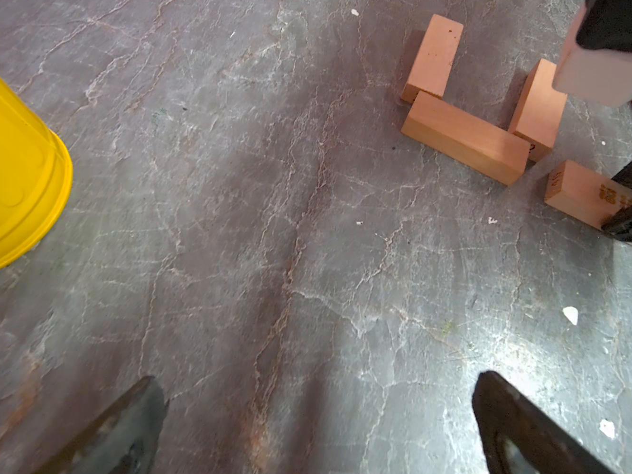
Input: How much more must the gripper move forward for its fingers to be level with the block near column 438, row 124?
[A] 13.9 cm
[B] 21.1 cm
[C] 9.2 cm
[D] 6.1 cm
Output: [A] 13.9 cm
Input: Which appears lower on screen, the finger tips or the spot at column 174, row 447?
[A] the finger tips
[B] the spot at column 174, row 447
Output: [B] the spot at column 174, row 447
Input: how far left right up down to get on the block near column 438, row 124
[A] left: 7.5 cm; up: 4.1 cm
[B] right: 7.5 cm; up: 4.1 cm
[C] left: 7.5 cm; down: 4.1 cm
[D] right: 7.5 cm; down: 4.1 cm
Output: [B] right: 7.5 cm; up: 4.1 cm
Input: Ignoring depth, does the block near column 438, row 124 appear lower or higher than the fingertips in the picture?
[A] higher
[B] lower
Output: [A] higher
